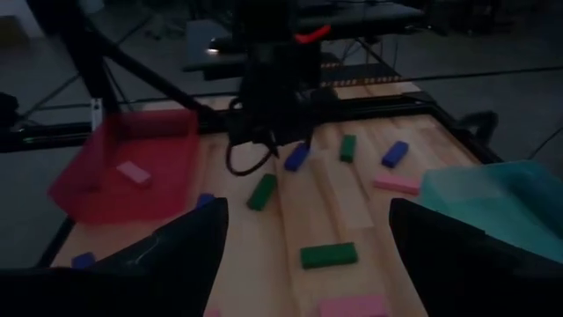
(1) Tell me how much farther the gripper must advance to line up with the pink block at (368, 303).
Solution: 16.2 cm
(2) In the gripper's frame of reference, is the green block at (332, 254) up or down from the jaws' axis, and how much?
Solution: down by 19.7 cm
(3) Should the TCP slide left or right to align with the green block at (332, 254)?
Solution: right
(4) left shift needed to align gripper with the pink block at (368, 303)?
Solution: no
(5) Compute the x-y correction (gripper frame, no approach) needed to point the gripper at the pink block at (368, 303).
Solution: right by 9.0 cm; down by 22.5 cm
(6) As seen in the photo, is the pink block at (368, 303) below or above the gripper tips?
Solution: below
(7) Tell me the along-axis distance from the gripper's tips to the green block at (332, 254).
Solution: 21.6 cm
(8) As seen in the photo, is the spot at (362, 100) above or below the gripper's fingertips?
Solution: above
